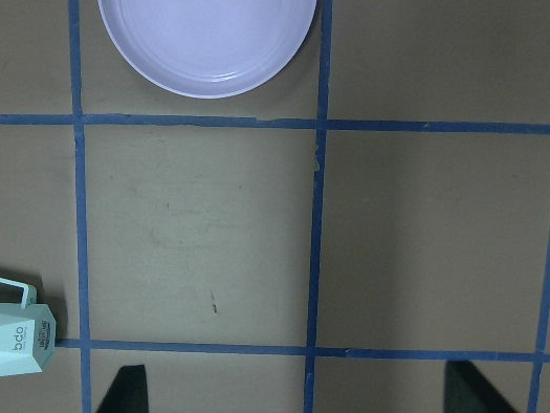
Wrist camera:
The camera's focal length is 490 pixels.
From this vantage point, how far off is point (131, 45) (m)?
0.444 m.

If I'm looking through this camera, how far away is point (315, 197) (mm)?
486 mm.

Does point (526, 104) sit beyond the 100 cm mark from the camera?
No.

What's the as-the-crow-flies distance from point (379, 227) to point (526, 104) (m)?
0.182 m.

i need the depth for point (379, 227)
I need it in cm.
49.3 cm.

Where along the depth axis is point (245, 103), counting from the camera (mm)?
469 mm.

